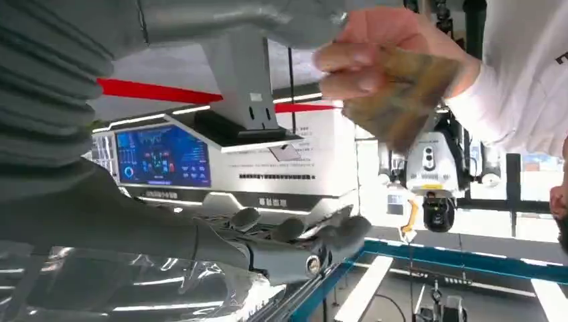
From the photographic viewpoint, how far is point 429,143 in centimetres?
164.3

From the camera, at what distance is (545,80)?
576mm

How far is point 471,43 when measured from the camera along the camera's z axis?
36.01 inches

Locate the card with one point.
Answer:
(401,94)

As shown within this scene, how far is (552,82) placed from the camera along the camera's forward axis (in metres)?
0.570

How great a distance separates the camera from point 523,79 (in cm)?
59.0

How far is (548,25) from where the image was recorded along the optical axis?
0.547 meters

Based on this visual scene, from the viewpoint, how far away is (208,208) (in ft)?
21.380

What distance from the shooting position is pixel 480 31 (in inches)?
34.84
